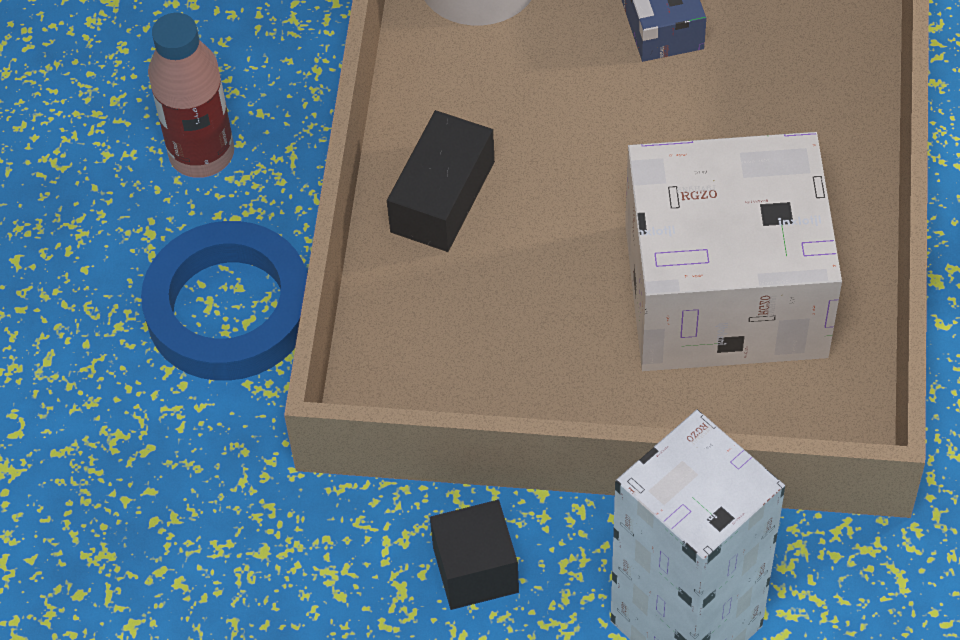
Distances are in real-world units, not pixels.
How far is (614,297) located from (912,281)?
0.206 metres

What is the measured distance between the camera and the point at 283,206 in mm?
1700

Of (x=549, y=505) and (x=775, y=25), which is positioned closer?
(x=549, y=505)

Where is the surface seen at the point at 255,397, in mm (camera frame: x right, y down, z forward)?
(-150, 52, 1620)

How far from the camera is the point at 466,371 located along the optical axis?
162.1cm

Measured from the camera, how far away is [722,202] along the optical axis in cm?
156.9

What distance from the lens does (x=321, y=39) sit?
1.776 metres

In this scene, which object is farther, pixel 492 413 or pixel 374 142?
pixel 374 142

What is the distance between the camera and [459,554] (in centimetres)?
150.4

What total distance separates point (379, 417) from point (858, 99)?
0.448 m

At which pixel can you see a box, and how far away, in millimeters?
[731,251], 1549 millimeters

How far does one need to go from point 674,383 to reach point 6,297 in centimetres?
46.2

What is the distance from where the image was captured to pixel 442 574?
5.012ft

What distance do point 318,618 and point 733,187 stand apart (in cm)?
38.6

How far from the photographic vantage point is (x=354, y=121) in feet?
5.486

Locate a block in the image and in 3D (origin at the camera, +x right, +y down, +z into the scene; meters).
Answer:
(474, 554), at (-0.003, 0.146, 1.504)

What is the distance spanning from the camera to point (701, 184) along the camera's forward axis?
1.577m

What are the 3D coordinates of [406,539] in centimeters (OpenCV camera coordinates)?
(-4.7, 14.1, 156.1)
